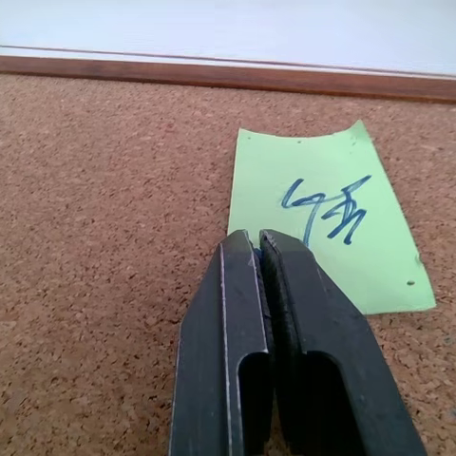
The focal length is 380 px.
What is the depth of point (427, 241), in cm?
11.1
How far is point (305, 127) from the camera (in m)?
0.16
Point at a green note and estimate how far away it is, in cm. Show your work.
Location: (359, 237)
Edge pixels: (228, 228), (403, 215)
Apparent size = √((403 - 228)² + (228 - 215)²) = 175 px
Real size ≈ 5.6 cm
Depth = focal length × real size / apparent size = 380 × 5.6 / 175 = 12.2 cm
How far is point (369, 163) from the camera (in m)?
0.14
